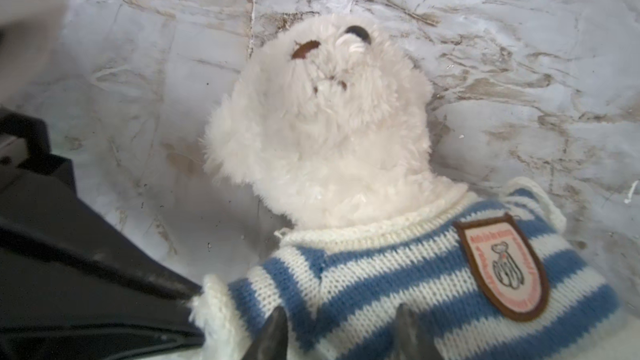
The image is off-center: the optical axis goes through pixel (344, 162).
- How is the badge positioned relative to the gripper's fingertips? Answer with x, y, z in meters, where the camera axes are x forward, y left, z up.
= (0.009, -0.064, 0.013)
